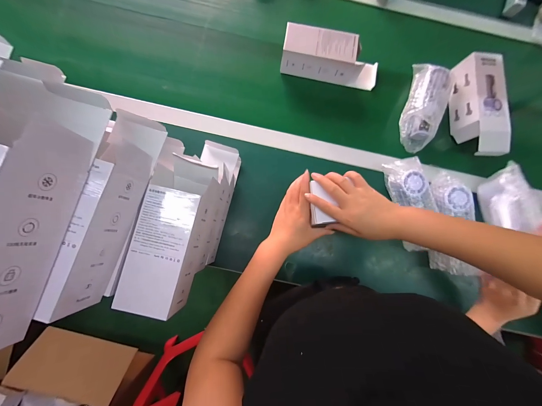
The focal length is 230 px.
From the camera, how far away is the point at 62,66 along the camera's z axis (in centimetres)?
53.4

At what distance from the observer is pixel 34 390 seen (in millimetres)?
859

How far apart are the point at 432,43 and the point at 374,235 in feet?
2.28

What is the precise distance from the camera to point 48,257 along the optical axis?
0.689 ft

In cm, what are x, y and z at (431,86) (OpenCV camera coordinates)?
(36.0, -26.1, 51.1)

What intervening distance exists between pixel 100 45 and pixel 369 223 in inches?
29.75

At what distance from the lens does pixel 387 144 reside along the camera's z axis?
1.967ft

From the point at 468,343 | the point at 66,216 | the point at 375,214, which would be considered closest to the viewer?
the point at 468,343

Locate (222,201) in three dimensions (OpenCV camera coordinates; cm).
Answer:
(-9.1, -0.2, 42.7)

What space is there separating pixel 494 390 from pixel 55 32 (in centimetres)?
97.3

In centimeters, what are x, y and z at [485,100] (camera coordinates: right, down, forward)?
(47.7, -22.8, 50.8)

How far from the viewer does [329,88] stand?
0.58 metres

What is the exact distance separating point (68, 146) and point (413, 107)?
24.05 inches

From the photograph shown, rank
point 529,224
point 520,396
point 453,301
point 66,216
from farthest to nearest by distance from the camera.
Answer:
point 453,301 → point 529,224 → point 66,216 → point 520,396

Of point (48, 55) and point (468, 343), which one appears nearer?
point (468, 343)

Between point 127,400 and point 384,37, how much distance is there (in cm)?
155.0

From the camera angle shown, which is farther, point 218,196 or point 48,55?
point 48,55

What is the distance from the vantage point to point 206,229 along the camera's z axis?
14.34 inches

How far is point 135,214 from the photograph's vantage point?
0.964 feet

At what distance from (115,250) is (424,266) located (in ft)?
1.95

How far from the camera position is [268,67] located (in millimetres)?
564

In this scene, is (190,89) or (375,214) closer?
(375,214)

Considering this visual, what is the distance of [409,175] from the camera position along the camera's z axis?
478mm
